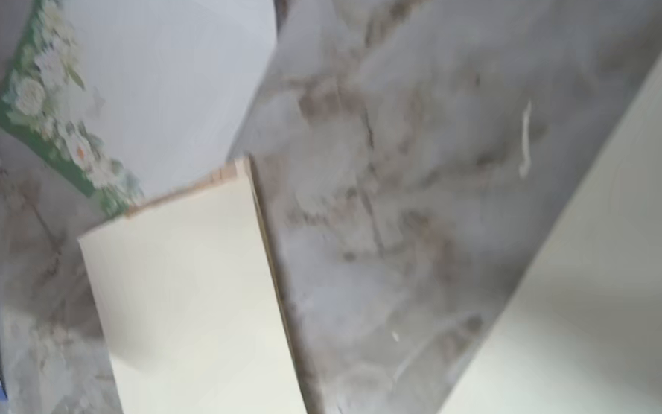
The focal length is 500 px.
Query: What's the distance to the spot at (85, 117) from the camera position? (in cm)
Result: 22 cm
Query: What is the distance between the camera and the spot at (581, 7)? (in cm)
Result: 14 cm
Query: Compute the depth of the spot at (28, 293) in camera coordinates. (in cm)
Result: 24 cm
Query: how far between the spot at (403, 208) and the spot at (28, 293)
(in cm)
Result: 19 cm
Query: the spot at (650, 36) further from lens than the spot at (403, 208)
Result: no
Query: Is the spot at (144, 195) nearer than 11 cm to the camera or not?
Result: no
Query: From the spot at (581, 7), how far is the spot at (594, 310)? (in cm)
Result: 7 cm
